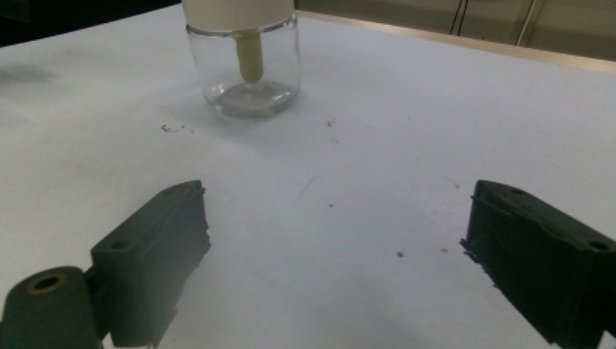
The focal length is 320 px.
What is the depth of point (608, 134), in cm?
21.9
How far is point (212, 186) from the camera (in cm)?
19.7
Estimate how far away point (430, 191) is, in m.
0.185
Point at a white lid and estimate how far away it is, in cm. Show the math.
Position in the image: (212, 15)
Edges: (186, 15), (291, 15)
Size in pixels = 291 - 186 = 105 px
Actual size: about 7.2 cm
Depth = focal length * actual size / size in pixels = 320 * 7.2 / 105 = 21.9 cm
